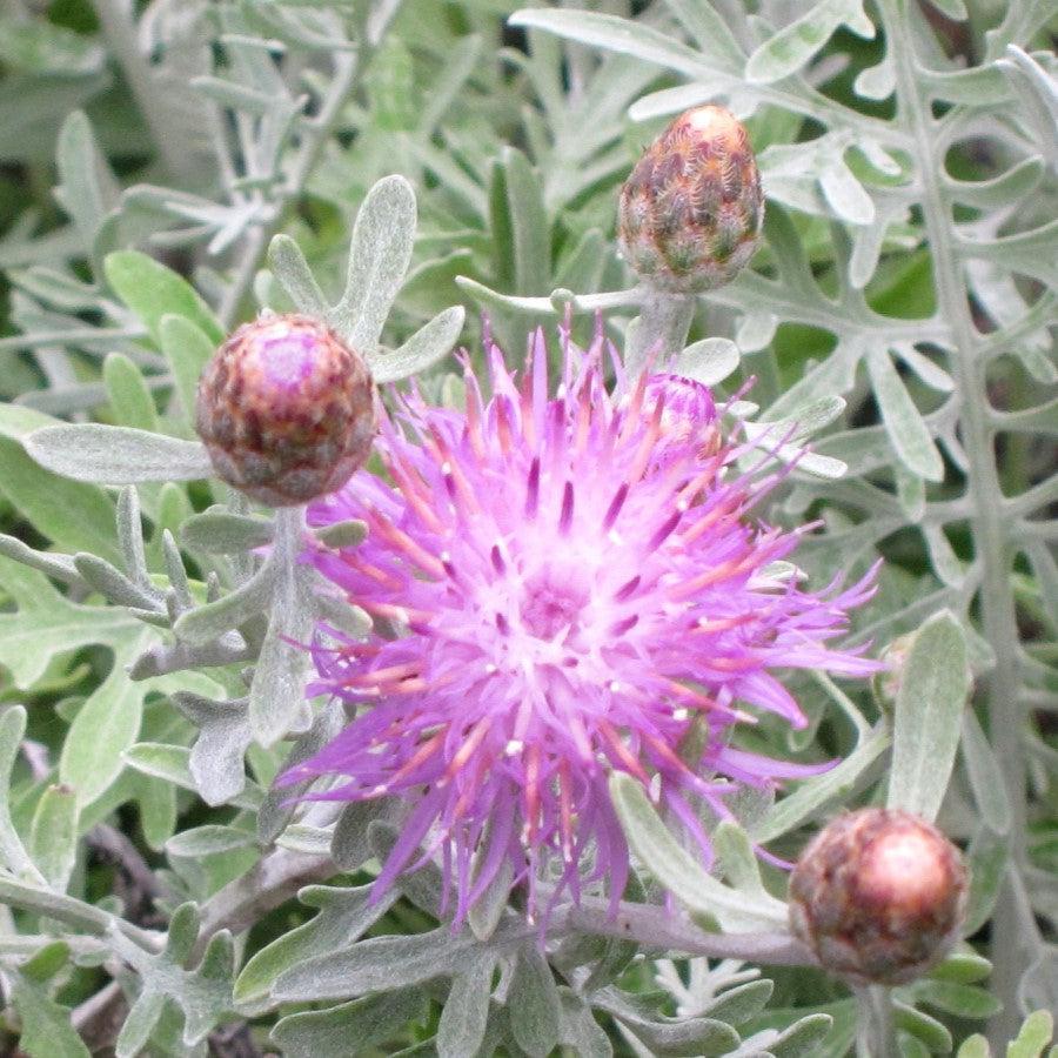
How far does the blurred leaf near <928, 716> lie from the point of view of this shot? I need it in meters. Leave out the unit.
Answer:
0.190
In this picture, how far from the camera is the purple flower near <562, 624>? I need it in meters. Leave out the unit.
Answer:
0.191
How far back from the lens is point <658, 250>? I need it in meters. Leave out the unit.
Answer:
0.219
